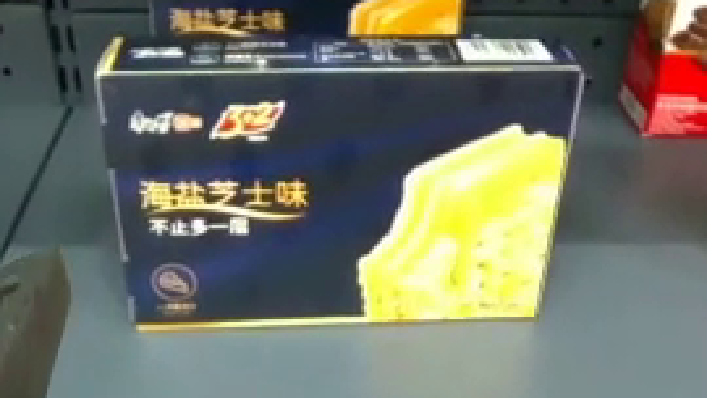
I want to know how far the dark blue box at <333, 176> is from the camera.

0.294 m

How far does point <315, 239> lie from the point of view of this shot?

0.305 m

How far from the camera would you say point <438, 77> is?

0.282 m

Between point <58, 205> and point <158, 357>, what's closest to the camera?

point <158, 357>

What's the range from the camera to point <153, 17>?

0.437 m

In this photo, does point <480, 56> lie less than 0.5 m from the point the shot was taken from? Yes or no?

yes

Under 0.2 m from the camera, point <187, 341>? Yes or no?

no

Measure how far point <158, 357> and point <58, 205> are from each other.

0.122 m

